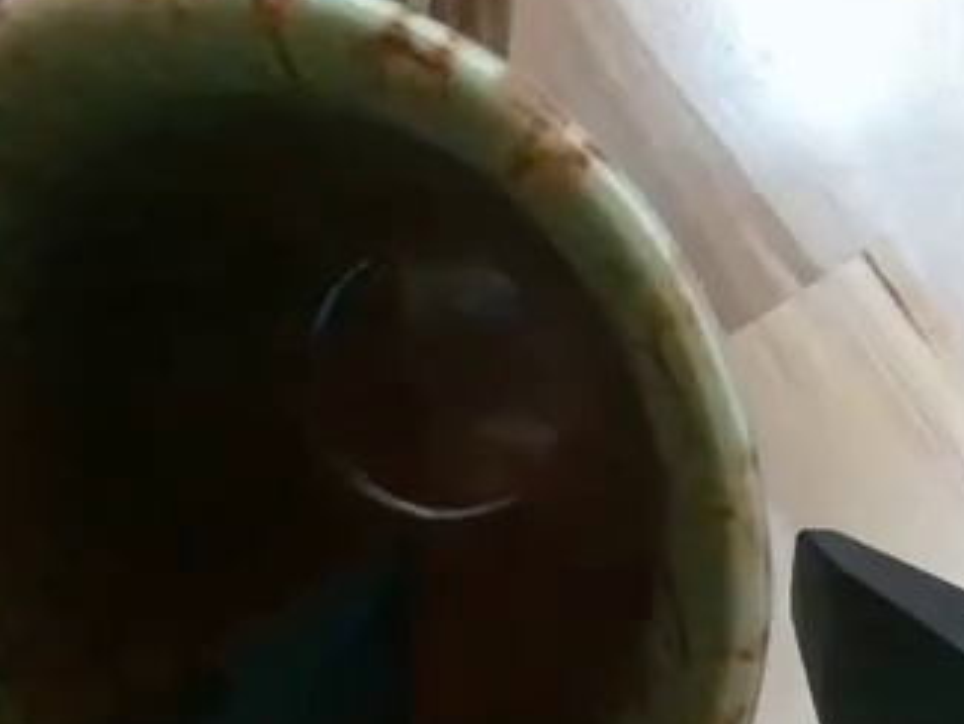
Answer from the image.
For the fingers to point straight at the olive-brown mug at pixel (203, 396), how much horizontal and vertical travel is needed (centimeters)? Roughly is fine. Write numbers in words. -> six centimetres to the left, zero centimetres up
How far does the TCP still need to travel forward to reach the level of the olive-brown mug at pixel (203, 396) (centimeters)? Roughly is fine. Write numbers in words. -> five centimetres
